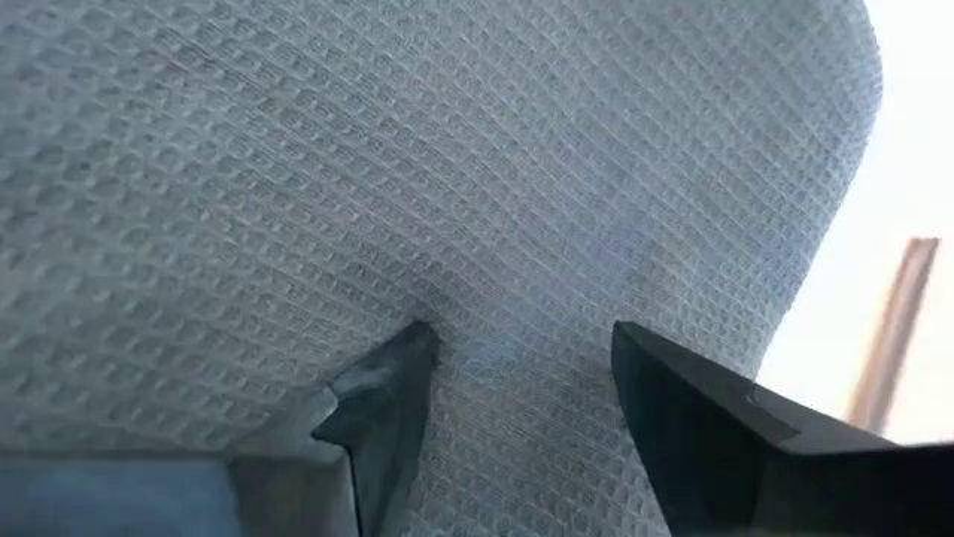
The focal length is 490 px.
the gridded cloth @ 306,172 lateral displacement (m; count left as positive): 0.043
